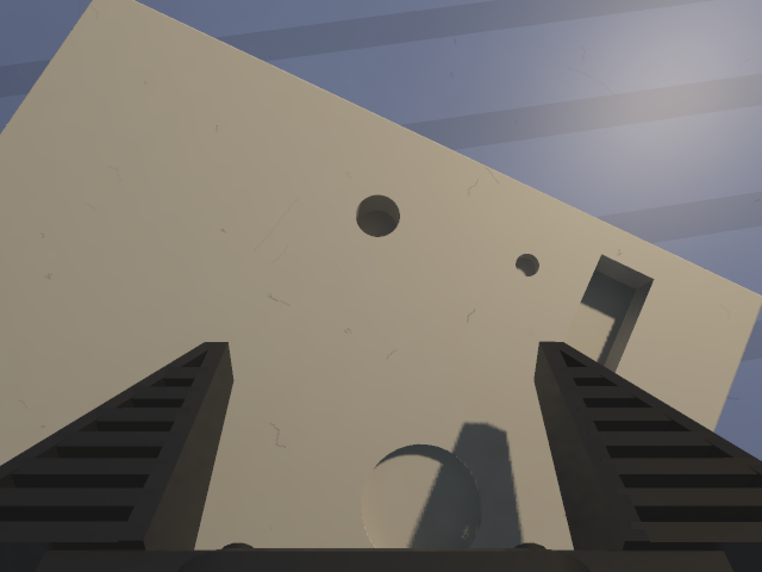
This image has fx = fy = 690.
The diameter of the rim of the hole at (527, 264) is 0.5 cm.
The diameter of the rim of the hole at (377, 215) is 1.0 cm.
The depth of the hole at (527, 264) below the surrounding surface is 0.4 cm.
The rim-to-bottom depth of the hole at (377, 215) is 1.1 cm.
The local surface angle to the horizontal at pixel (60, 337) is 0 deg.
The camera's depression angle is 77 deg.
